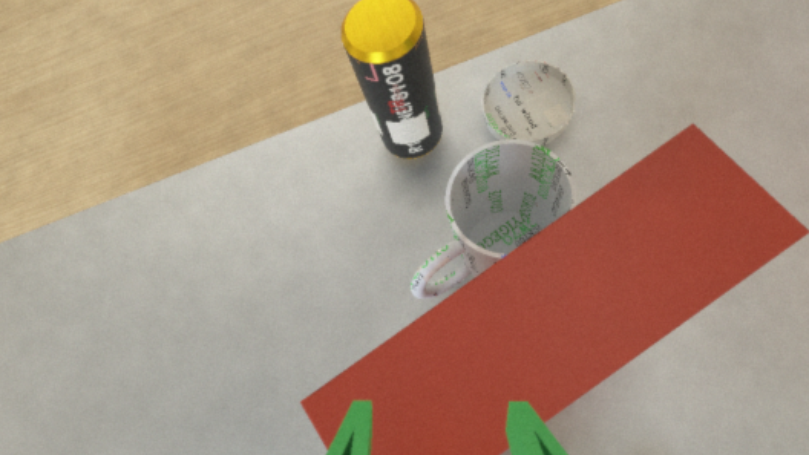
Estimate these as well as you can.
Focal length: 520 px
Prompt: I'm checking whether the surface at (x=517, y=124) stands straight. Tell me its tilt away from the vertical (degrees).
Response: 90°

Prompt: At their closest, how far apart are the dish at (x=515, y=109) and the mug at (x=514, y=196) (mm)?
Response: 52 millimetres

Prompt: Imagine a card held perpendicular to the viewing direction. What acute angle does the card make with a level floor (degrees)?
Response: 22°

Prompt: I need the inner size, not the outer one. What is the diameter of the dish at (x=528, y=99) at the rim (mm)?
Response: 72 millimetres

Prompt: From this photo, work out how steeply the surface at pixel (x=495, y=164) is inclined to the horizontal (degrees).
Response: 89°

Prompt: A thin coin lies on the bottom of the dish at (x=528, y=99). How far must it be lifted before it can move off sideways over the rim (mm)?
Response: 11 millimetres

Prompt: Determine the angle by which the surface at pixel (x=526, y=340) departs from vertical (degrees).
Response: 90°

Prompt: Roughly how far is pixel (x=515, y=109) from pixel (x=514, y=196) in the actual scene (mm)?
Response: 92 millimetres

